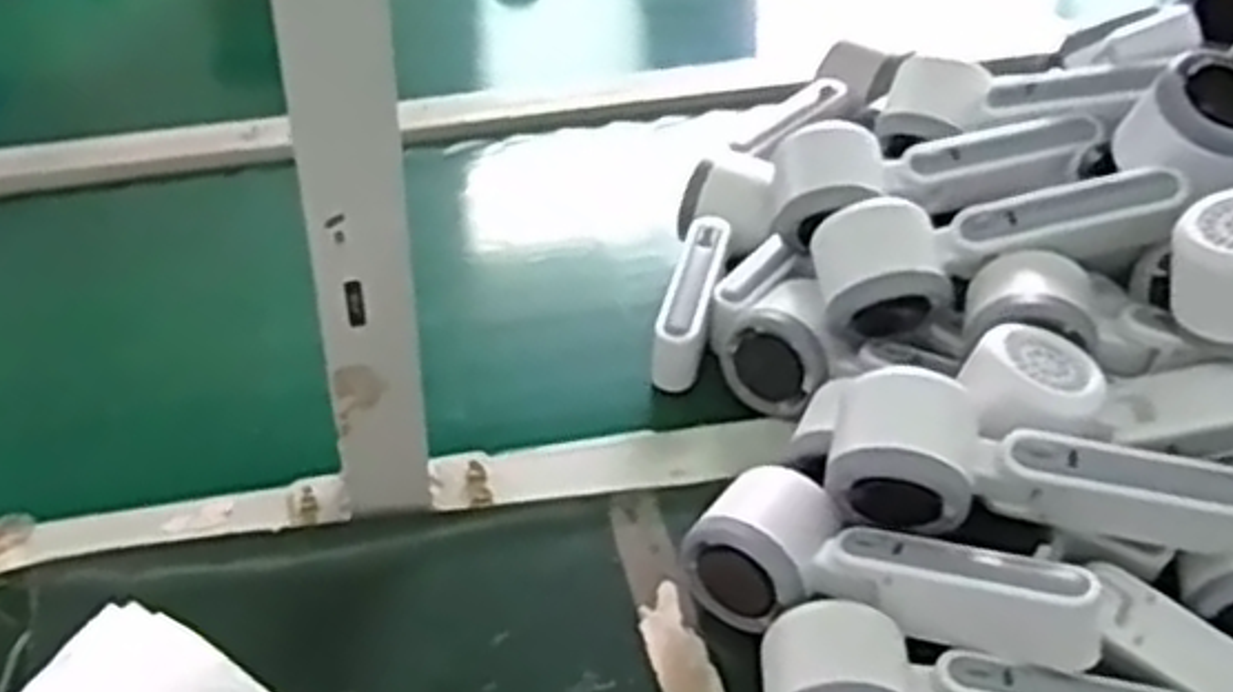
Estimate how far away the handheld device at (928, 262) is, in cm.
64.3
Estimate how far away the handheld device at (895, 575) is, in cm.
55.9
